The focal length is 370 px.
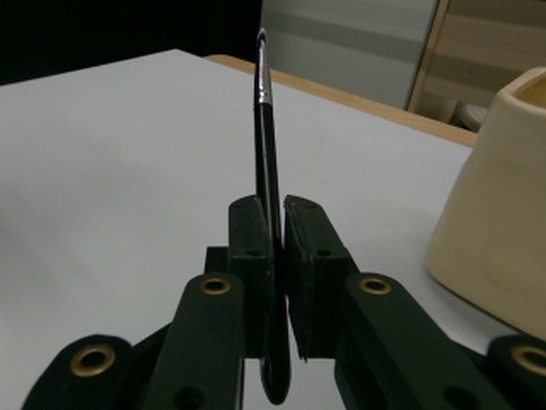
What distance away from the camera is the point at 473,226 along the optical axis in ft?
0.613

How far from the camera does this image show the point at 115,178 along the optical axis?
28.6 cm

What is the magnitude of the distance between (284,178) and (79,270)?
16.7 centimetres

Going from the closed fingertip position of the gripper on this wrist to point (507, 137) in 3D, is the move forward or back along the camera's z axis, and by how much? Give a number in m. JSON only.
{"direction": "forward", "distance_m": 0.050}

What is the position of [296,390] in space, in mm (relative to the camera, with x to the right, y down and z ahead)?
(10, 81, 163)

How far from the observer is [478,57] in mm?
1264

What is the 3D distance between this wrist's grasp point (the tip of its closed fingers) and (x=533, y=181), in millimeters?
120

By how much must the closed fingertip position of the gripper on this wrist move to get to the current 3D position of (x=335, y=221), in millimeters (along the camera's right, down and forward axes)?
(44, 5, 151)

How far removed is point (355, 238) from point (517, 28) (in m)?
1.260

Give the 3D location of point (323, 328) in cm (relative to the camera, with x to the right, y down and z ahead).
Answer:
(1.0, 2.6, 8.0)

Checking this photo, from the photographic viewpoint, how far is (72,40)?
3.539 feet

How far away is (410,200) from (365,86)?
1.354 m

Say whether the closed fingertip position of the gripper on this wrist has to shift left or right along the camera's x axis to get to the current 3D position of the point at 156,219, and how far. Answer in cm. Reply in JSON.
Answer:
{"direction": "left", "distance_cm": 7.9}

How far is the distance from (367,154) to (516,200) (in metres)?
0.185

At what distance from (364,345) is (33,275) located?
204 mm

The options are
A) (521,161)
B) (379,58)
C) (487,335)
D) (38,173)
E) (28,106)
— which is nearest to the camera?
(521,161)

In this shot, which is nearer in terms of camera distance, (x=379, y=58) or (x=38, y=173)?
(x=38, y=173)

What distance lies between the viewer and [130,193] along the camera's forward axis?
0.270 metres

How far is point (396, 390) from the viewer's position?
0.052 meters

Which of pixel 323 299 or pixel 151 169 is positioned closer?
pixel 323 299

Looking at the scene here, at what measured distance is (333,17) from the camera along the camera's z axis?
1.494 metres

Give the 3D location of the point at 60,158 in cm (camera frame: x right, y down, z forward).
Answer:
(-18.3, -4.1, 30.3)

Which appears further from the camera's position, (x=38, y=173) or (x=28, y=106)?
(x=28, y=106)

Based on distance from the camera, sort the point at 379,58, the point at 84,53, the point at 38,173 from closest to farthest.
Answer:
the point at 38,173 < the point at 84,53 < the point at 379,58

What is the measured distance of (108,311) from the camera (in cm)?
18.5

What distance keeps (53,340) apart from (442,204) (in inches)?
10.64

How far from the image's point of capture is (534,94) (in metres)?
0.207
